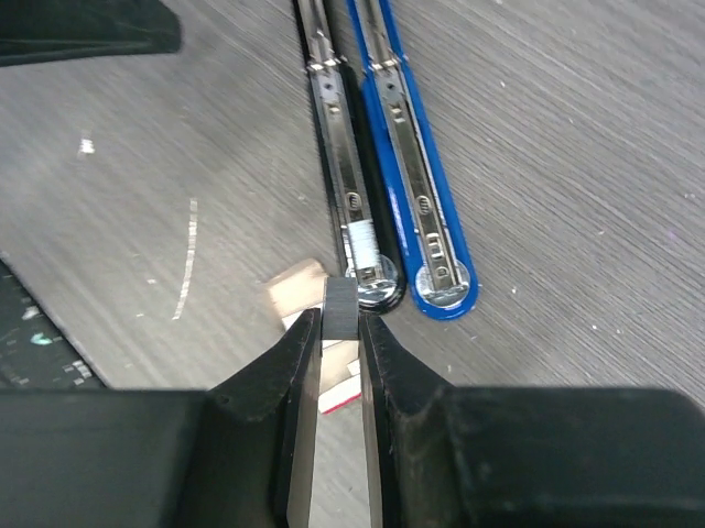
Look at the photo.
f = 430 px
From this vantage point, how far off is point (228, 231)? Roughly 27.6 centimetres.
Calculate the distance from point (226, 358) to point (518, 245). Roughly 18.4 centimetres.
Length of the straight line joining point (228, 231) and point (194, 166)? Roughly 5.2 centimetres.
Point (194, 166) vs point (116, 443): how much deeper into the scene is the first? Roughly 25.5 centimetres.
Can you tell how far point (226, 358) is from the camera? Roughly 26.5 centimetres.
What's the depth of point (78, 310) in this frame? Roughly 28.9 centimetres.
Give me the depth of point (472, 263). Roughly 24.2 centimetres.
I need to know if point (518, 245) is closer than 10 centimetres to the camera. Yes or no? No.
